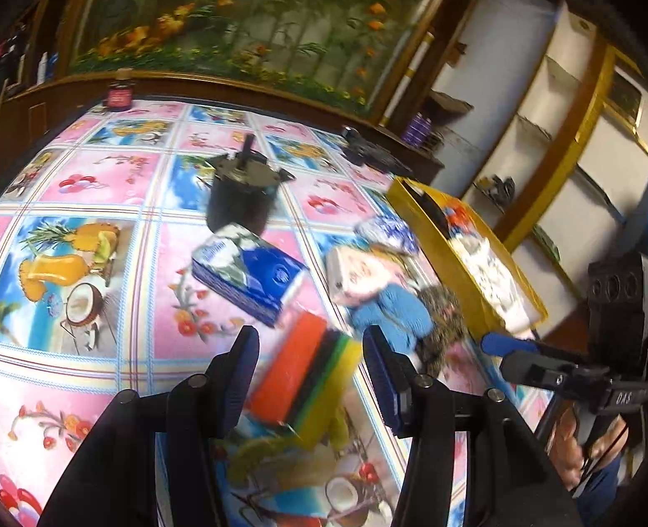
### What is the distance between the camera and point (402, 398)? Report lengths in centimeters.
roughly 7.0 cm

### Tell me the distance from the viewpoint to point (276, 437). Report lengths in centimeters.
roughly 11.4 cm

### Along the viewing direction, how far away is point (512, 266)? Report lengths in centimeters.
roughly 39.3 cm

### How far away from the viewer does point (104, 243) sit? Report lengths in centimeters.
roughly 14.0 cm

### Work out whether point (195, 303) or point (354, 136) is the more distant one.
point (354, 136)

### How far is it from point (512, 266) over to point (195, 303)? Report lengths in centimeters.
roughly 50.4 cm

### depth of point (114, 385)
Report lengths in centimeters.
roughly 9.0 cm

